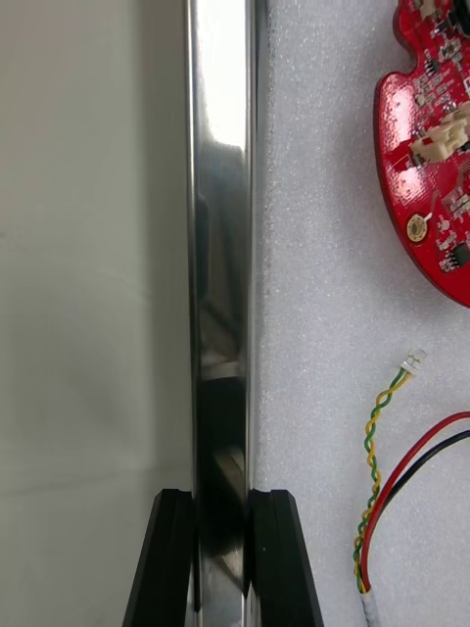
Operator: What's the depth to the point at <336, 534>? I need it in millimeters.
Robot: 135
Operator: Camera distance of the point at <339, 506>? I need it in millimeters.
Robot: 132
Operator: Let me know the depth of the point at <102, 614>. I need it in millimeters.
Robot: 125
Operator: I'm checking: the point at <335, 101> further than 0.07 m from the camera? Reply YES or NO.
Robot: YES
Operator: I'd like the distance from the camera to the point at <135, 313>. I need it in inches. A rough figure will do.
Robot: 4
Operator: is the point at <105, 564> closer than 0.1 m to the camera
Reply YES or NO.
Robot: NO
